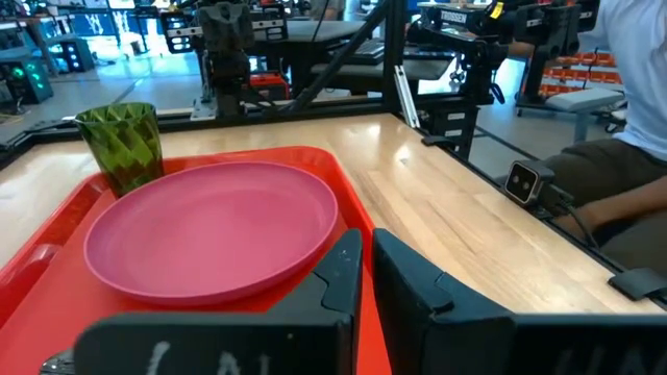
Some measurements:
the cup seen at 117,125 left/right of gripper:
Left
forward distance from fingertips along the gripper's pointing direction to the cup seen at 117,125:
12 inches
